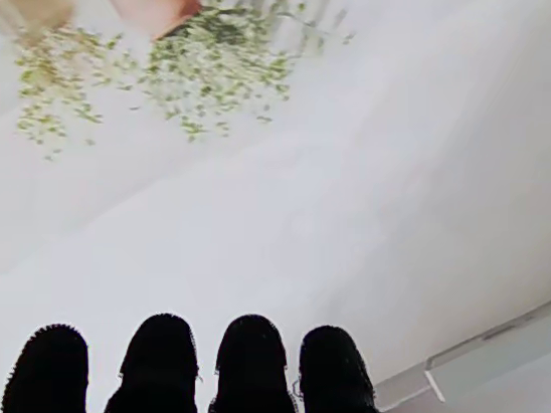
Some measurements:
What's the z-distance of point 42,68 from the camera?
~21.6 inches
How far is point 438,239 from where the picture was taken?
~25.0 inches
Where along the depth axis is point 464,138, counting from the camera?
~24.0 inches
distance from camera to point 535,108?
~23.8 inches
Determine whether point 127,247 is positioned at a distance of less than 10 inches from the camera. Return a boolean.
false
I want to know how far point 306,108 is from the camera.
~23.2 inches
